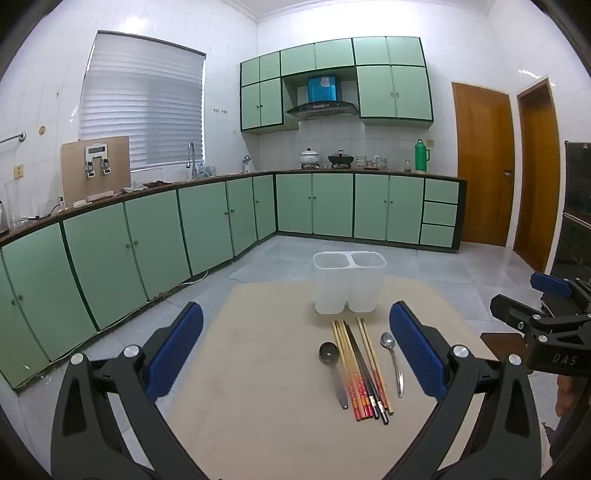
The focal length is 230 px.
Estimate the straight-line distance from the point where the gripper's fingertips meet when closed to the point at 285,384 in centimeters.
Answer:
25.3

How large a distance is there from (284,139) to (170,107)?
164.6cm

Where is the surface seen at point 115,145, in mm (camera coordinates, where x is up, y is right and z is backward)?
(642, -1205, -1041)

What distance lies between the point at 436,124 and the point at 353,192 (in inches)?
54.90

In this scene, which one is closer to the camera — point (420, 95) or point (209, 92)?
point (420, 95)

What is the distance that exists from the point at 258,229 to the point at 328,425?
2.233 meters

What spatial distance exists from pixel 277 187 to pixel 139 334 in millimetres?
2102

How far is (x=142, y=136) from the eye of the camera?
1483 mm

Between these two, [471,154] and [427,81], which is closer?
[427,81]

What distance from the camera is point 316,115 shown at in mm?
2434

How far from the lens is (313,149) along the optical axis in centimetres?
278.8

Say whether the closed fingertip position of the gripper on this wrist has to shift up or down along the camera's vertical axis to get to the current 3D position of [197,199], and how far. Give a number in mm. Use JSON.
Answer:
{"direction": "up", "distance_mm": 349}

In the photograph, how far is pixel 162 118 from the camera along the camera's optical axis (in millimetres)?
1620

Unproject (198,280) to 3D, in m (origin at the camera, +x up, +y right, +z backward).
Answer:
(-0.306, -0.774, -1.670)

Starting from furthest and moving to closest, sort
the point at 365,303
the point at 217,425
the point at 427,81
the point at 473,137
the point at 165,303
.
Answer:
the point at 473,137
the point at 427,81
the point at 165,303
the point at 365,303
the point at 217,425

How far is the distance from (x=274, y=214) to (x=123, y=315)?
6.516 ft

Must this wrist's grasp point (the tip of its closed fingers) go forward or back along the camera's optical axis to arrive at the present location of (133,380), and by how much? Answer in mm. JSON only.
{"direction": "back", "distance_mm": 80}

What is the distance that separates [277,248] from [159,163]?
1460 mm

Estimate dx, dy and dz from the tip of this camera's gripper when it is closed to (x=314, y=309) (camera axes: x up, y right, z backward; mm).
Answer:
(-118, 42, -368)

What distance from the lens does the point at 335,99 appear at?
2204 millimetres

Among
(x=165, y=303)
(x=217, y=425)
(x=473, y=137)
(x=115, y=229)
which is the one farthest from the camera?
(x=473, y=137)

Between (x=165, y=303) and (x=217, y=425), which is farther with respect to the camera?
(x=165, y=303)

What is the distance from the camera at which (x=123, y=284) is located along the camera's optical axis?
3.510ft

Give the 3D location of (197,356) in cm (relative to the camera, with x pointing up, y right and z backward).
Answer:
(-21.1, -18.2, -35.1)

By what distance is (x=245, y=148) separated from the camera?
2820mm

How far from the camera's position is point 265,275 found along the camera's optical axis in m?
1.762

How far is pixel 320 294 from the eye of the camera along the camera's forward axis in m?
0.456
